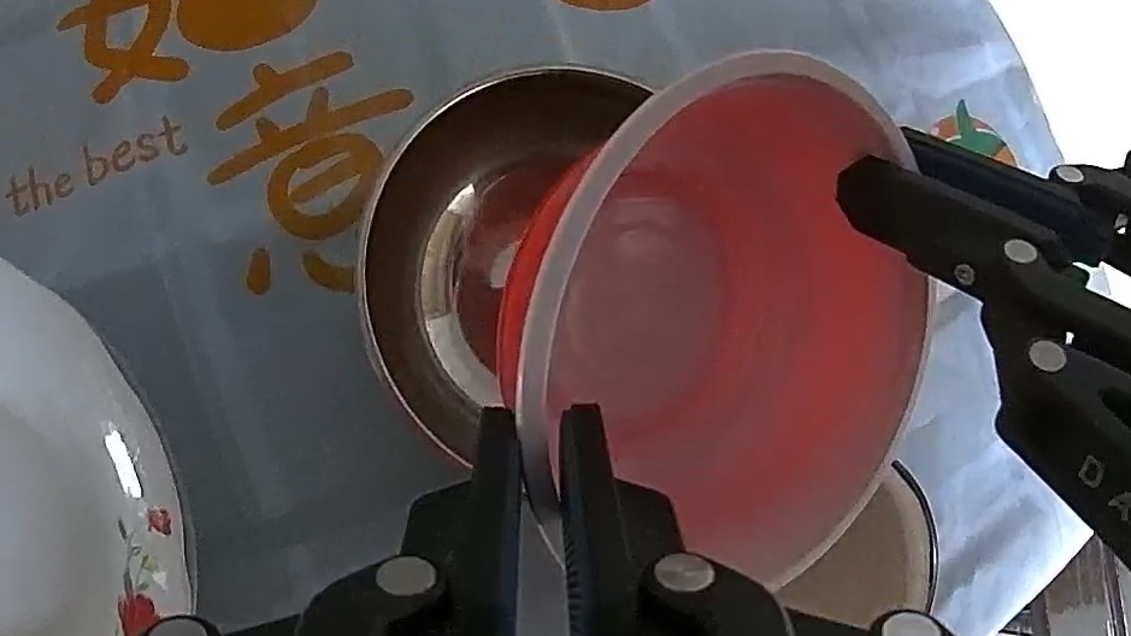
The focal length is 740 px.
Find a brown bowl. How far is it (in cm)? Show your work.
Position in the image: (452, 204)
Opposite edges: (391, 391), (548, 66)
Size in pixels = sqrt((548 - 391)^2 + (391 - 66)^2) = 361 px
Real size: about 10.6 cm
Distance = focal length * real size / size in pixels = 740 * 10.6 / 361 = 21.7 cm
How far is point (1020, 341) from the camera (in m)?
0.107
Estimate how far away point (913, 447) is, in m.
0.291
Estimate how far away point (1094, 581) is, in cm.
71.7
